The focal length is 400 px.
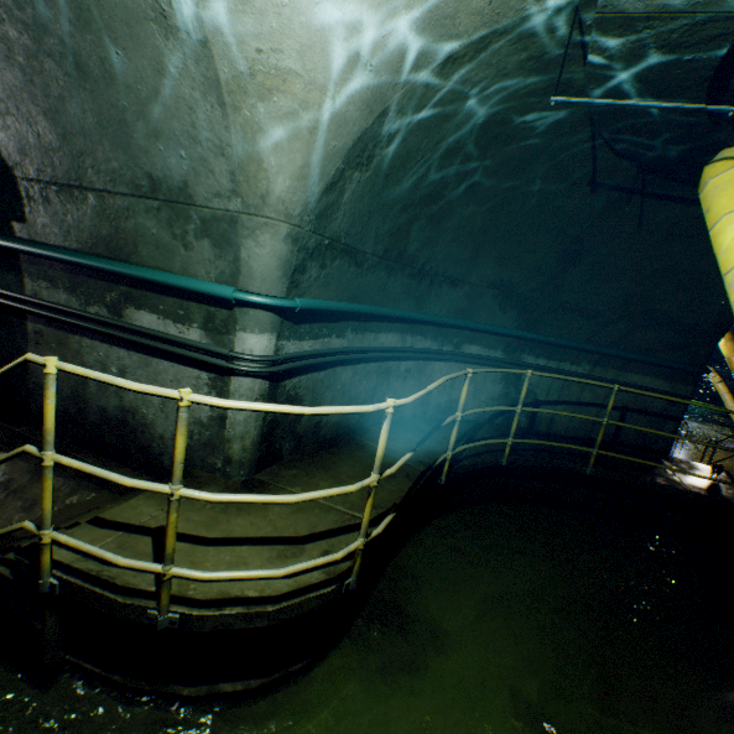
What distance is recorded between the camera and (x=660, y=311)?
20.5ft

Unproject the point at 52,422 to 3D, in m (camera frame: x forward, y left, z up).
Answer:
(2.07, 1.60, -0.29)

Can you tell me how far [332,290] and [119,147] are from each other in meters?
2.05

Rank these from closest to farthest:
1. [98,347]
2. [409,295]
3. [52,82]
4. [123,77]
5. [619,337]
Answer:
1. [123,77]
2. [52,82]
3. [98,347]
4. [409,295]
5. [619,337]

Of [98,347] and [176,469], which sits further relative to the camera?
[98,347]

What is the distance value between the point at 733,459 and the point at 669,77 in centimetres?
1239

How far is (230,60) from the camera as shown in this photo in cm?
245

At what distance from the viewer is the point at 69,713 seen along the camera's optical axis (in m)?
2.36

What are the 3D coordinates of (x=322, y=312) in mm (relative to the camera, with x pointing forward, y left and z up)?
(3840, 426, 521)

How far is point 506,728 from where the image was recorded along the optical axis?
281cm

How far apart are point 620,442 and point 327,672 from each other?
20.5 feet

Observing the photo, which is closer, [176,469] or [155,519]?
[176,469]

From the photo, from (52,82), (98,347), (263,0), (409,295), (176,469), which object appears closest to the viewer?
(176,469)

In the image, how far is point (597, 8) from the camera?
2348 millimetres

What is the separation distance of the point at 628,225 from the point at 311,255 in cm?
472

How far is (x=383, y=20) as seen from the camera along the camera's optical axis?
2.31 m

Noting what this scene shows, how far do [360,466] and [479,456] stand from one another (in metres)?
1.84

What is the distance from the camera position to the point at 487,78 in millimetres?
3083

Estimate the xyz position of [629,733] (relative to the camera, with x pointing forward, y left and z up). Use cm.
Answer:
(278, -190, -265)

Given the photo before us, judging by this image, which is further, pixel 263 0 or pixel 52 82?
pixel 52 82

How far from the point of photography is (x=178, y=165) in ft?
10.0

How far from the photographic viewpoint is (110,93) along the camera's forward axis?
2.95 m

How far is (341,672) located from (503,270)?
541cm
